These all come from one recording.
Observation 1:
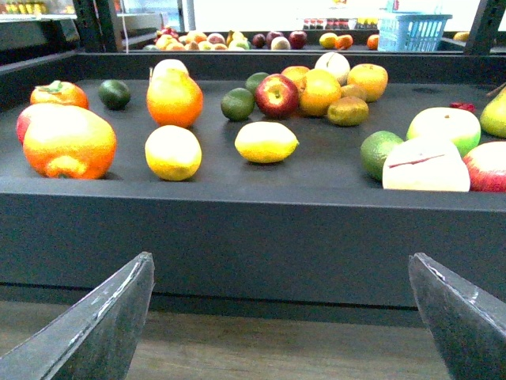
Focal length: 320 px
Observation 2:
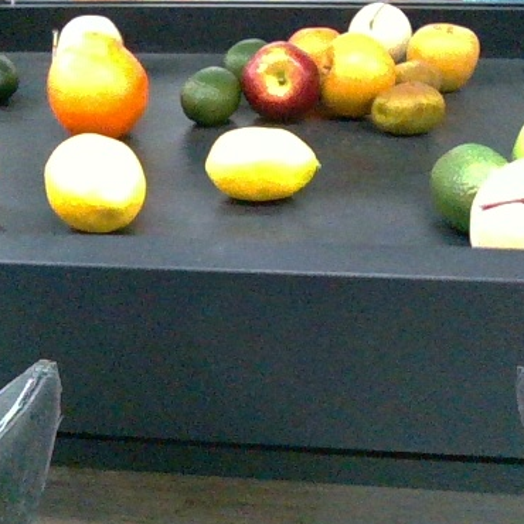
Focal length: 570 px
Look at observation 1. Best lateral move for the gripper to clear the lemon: right.
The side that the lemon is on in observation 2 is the left.
